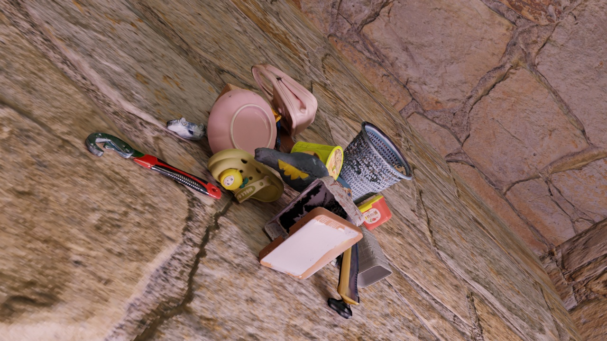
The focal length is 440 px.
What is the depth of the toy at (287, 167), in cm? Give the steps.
Edges: (256, 148), (307, 187)
Real size ≈ 15.0 cm
Size in the image = √((307 − 256)² + (187 − 148)²) = 64 px
Depth = focal length × real size / size in the image = 440 × 15.0 / 64 = 103.1 cm
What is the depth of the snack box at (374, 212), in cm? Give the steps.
Edges: (368, 198), (380, 225)
Real size ≈ 8.9 cm
Size in the image = √((380 − 368)² + (225 − 198)²) = 30 px
Depth = focal length × real size / size in the image = 440 × 8.9 / 30 = 130.5 cm
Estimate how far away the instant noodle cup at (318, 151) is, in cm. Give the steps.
Edges: (294, 144), (340, 172)
Real size ≈ 14.8 cm
Size in the image = √((340 − 294)² + (172 − 144)²) = 54 px
Depth = focal length × real size / size in the image = 440 × 14.8 / 54 = 120.6 cm
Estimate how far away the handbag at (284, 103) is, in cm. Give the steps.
Edges: (259, 63), (302, 132)
Real size ≈ 23.6 cm
Size in the image = √((302 − 259)² + (132 − 63)²) = 81 px
Depth = focal length × real size / size in the image = 440 × 23.6 / 81 = 128.2 cm
